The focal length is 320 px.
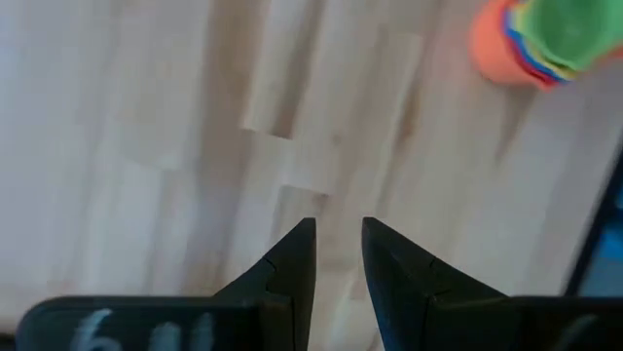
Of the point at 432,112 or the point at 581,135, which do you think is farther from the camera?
the point at 581,135

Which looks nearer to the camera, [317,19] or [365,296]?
[317,19]

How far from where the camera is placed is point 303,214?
286 millimetres

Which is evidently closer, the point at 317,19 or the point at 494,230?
the point at 317,19

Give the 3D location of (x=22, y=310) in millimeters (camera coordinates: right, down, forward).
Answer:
(-254, 115, 272)

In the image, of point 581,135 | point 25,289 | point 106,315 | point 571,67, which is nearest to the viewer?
point 106,315

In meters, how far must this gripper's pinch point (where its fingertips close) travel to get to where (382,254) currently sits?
0.028

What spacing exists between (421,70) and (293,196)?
0.158 metres

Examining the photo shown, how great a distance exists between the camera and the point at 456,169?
0.296 m

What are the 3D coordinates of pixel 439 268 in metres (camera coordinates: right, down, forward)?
(0.028, 0.020, 0.070)

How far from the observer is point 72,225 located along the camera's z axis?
10.43 inches

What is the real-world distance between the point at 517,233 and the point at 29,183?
0.446 metres

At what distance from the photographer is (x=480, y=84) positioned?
0.284 metres

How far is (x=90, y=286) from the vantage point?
276mm

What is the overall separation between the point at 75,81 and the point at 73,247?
139 mm

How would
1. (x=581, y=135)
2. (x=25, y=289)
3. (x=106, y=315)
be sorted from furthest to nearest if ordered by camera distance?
(x=581, y=135) > (x=25, y=289) > (x=106, y=315)

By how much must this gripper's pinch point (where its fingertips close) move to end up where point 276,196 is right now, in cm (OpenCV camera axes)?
(-4.3, -0.3, 17.1)

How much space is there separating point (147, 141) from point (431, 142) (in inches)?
9.75

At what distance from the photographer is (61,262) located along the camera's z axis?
269 mm

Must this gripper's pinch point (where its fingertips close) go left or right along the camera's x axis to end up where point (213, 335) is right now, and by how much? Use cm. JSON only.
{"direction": "left", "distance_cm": 2.2}

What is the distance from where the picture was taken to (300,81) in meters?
0.266

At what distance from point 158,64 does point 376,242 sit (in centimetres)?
24.3

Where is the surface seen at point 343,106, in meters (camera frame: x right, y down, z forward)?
(0.025, -0.062, 0.273)

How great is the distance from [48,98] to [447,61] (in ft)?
1.087

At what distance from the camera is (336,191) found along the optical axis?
28.6 cm

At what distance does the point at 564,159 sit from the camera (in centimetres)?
30.7

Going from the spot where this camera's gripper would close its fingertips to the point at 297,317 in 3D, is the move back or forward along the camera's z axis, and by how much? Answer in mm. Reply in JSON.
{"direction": "back", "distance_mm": 49}
